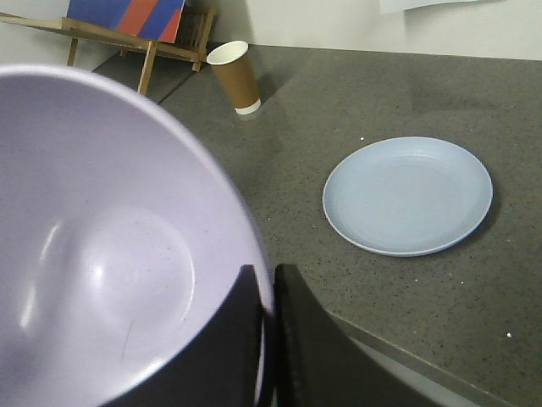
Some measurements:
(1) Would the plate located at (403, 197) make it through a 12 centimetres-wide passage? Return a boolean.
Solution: false
